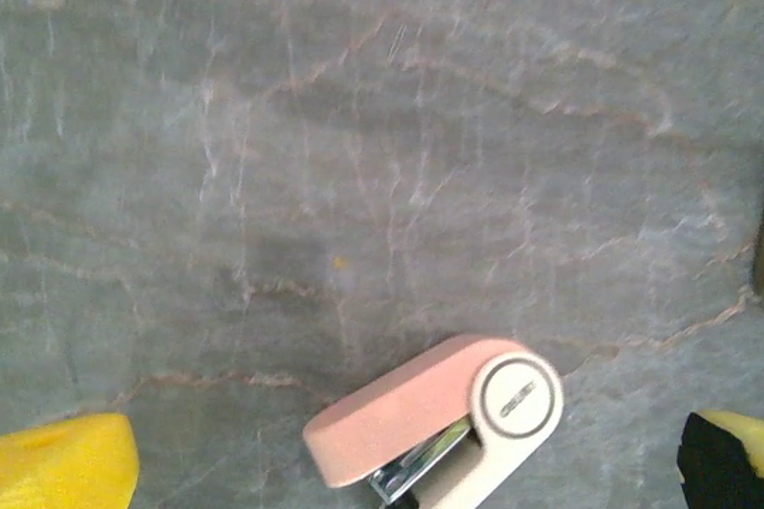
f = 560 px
From the wrist cam's point of view, where is the stapler seen at <439, 448> relative to the gripper's aim, horizontally and vertically? Report lengths in cm. Positive means left and up.
=> [-1.0, -4.2]
How far is the round white disc seen at <518, 393> laterally from where the fingertips are? Report lengths in cm. Positive means left.
=> -3.1
How far does the hand need to go straight ahead to be even with the stapler seen at <439, 448>? Report lengths in cm.
=> 3.8
Estimate how much forward motion is left before the fingertips draw level with the round white disc seen at <518, 393>. Report lengths in cm.
=> 4.6
